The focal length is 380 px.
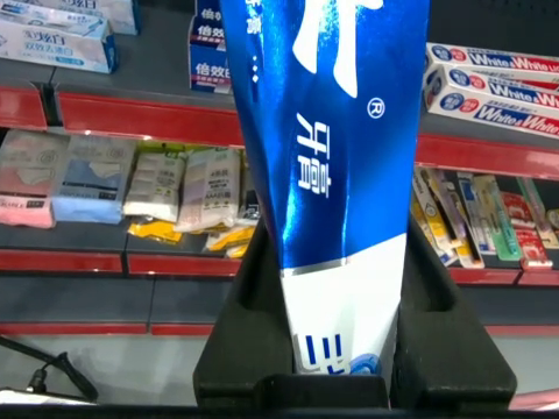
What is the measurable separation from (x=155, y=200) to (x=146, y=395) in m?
0.637

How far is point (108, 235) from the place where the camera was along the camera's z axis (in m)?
0.745

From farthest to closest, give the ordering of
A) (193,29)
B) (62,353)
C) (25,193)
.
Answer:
(62,353)
(25,193)
(193,29)

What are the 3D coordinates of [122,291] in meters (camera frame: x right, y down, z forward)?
(-0.441, 0.232, 1.087)

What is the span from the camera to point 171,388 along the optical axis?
108.7cm

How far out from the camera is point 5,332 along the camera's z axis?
1.055 meters

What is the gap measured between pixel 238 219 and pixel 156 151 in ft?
0.848

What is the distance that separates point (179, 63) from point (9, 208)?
0.498 m

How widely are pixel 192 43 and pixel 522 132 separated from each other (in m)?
0.404

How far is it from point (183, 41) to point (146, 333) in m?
0.882

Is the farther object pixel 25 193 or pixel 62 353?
pixel 62 353

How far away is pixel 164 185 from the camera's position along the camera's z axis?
2.537 ft

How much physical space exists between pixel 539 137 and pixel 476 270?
46.4 cm

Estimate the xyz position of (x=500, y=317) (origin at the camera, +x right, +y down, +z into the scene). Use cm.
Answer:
(71.8, 35.4, 121.2)

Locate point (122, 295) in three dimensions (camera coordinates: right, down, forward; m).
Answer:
(-0.440, 0.241, 1.084)

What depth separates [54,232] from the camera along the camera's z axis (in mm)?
730

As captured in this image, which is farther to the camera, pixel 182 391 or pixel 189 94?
pixel 182 391

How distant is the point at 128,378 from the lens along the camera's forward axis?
42.54 inches

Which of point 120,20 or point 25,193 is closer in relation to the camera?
point 120,20

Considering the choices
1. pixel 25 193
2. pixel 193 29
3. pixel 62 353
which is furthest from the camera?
pixel 62 353

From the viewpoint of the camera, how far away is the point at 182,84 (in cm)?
40.1

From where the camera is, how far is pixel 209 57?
367 millimetres

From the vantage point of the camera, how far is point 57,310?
3.433 ft
